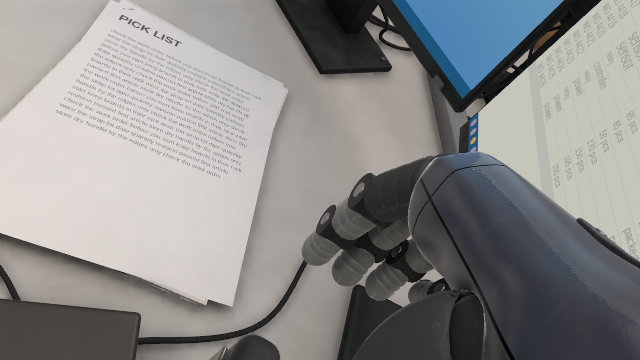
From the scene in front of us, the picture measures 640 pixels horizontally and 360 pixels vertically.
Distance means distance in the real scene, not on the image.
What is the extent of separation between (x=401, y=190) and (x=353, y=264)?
0.066m

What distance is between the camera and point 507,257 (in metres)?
0.093

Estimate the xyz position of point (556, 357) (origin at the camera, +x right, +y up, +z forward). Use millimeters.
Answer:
(35, -27, 73)

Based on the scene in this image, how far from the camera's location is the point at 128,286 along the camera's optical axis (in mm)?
383

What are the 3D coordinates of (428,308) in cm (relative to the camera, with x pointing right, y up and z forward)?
(2.2, -2.6, 9.9)

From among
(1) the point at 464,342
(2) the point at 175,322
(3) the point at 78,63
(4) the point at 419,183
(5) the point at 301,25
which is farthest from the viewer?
(5) the point at 301,25

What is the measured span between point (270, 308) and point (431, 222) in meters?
0.334

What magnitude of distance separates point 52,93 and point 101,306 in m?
0.199

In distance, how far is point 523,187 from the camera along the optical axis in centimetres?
11.5

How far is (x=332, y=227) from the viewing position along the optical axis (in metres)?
0.197

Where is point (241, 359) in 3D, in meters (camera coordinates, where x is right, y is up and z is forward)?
(-0.037, -0.084, 0.229)

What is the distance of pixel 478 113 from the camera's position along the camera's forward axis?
49.8cm

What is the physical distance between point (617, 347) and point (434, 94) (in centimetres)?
71.1

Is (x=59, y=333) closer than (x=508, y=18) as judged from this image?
Yes

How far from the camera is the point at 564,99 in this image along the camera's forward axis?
374mm

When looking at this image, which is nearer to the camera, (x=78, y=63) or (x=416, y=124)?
(x=78, y=63)

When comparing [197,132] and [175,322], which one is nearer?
[175,322]

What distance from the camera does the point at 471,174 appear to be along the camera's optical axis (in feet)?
0.401

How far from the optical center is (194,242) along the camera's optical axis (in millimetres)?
420

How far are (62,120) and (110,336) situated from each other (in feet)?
0.667

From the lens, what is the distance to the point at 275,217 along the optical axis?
1.601 ft

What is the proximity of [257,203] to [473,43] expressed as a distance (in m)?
0.276

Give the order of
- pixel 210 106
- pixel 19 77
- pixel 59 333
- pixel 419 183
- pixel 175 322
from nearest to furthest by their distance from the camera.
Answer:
pixel 419 183 < pixel 59 333 < pixel 175 322 < pixel 19 77 < pixel 210 106
